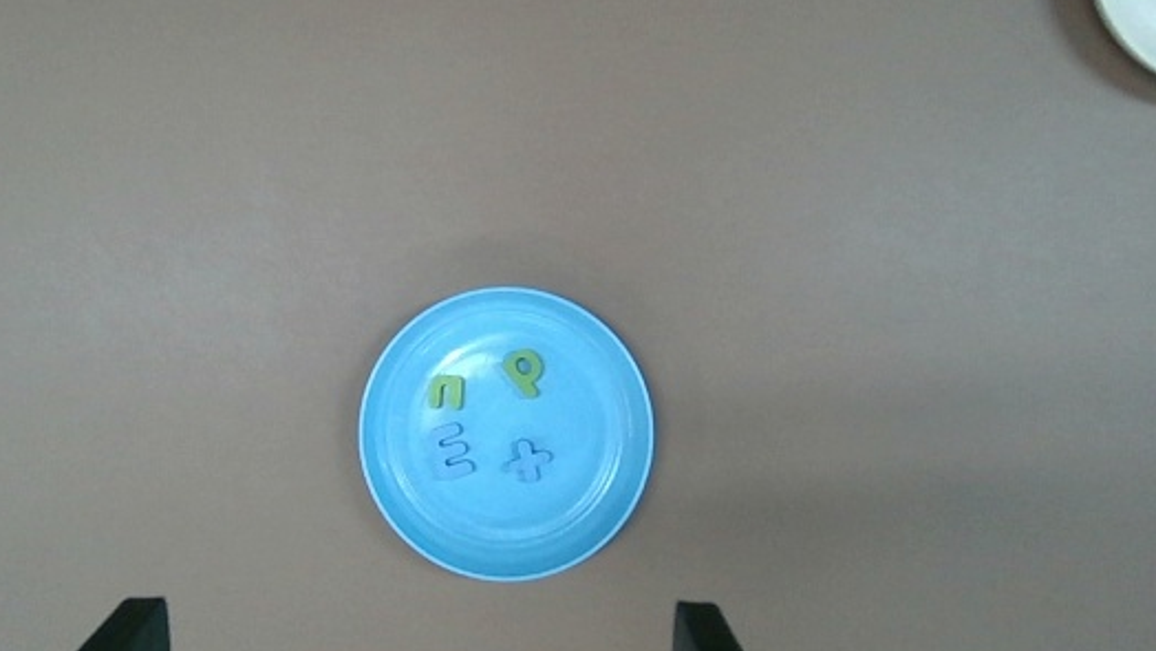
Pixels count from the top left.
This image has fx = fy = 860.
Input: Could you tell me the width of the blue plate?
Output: around 0.198 meters
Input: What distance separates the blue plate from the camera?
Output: around 0.600 meters
